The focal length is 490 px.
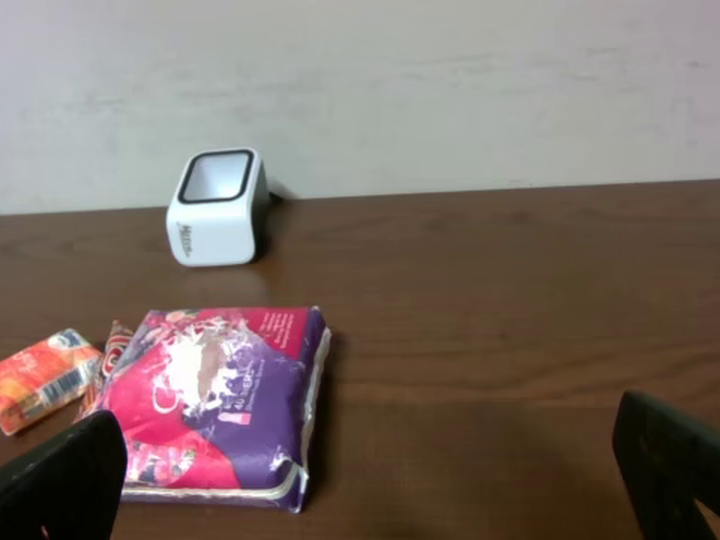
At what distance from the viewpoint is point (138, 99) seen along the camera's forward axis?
0.575 m

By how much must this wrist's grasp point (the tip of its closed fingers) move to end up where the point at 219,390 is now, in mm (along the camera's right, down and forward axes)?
(-74, 30, 164)

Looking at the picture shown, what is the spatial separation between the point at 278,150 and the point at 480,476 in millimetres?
442

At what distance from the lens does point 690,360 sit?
32.4cm

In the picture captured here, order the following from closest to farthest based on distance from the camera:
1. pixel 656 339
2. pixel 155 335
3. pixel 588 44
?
pixel 155 335
pixel 656 339
pixel 588 44

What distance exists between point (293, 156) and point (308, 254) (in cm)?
15.4

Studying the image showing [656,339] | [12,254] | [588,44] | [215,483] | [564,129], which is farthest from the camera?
[12,254]

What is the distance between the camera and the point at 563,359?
1.108 feet

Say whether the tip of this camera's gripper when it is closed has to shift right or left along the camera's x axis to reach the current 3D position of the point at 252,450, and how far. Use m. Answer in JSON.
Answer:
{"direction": "left", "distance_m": 0.051}

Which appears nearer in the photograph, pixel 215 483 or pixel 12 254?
pixel 215 483

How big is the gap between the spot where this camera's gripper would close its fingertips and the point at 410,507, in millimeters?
188

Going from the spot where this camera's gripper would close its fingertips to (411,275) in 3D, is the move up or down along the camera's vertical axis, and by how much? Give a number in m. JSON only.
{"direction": "up", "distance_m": 0.030}

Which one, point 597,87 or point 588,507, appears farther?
point 597,87

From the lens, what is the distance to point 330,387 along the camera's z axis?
338 mm

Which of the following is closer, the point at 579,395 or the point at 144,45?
the point at 579,395

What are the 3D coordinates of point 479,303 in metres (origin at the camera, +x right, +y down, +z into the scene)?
(0.098, 0.028, 0.401)

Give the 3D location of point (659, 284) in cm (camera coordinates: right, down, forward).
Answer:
(24.5, 1.2, 39.8)

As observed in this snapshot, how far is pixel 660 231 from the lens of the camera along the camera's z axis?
0.466 metres

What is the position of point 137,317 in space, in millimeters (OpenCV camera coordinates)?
(-200, 42, 434)

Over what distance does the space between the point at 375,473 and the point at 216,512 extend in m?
0.090

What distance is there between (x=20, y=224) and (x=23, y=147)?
0.104 meters

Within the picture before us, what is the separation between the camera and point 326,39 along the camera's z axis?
515 millimetres

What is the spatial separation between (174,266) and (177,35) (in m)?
0.256

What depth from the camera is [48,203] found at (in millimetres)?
667

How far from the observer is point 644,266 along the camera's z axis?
0.423 metres

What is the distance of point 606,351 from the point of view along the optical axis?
1.112ft

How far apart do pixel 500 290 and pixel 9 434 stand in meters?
0.376
